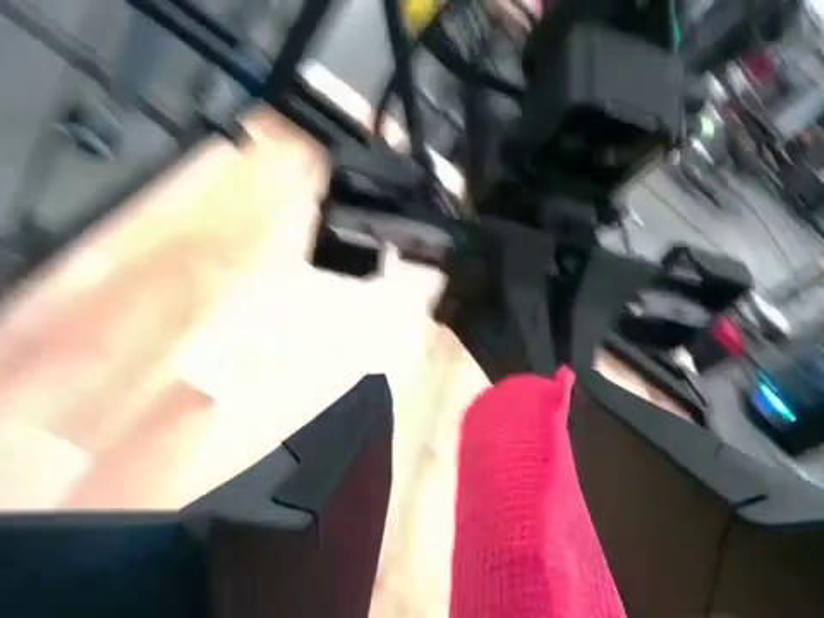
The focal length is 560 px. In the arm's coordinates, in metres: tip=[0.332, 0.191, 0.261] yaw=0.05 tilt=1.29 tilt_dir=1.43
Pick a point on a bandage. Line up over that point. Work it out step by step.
Bandage: pixel (521, 490)
Going straight down, the gripper lands: below the image
Offset right in the image ≈ 0.029 m
Offset up in the image ≈ 0.002 m
Image right, in the arm's axes = (cos(yaw), sin(yaw)) = (cos(0.05), sin(0.05)) = (0.999, 0.050)
Image up, in the arm's axes = (-sin(yaw), cos(yaw)) = (-0.050, 0.999)
Move = offset right × image right + offset up × image up = 0.029 × (0.999, 0.050) + 0.002 × (-0.050, 0.999) = (0.029, 0.003) m
New position = tip + move = (0.332, 0.191) + (0.029, 0.003) = (0.361, 0.194) m
Distance to move = √(0.029² + 0.003²) = 0.029 m
Already lined up (within 0.02 m)? 0.029 ≥ 0.02, so no
